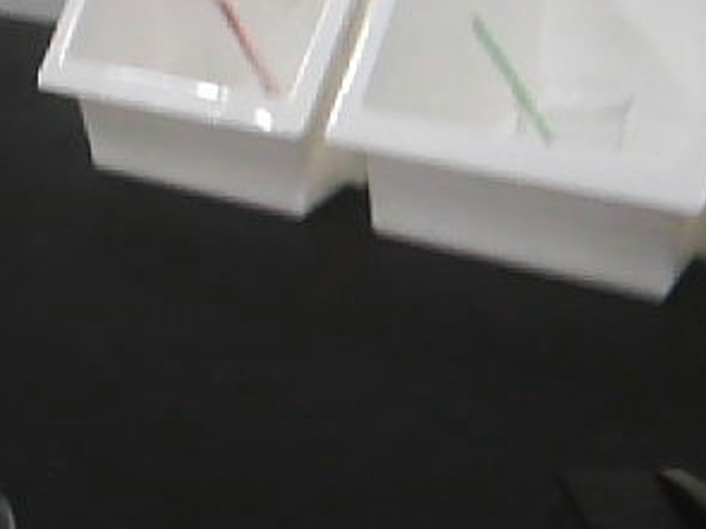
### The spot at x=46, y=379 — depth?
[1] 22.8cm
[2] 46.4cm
[2] 46.4cm

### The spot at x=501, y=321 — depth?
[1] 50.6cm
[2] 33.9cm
[1] 50.6cm

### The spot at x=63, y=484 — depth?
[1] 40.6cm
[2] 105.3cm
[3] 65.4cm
[1] 40.6cm

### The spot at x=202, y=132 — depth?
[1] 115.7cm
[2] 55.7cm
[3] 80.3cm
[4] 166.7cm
[2] 55.7cm

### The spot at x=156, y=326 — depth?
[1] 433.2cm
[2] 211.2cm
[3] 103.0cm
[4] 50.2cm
[4] 50.2cm

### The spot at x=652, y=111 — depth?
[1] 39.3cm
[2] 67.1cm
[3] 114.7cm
[2] 67.1cm

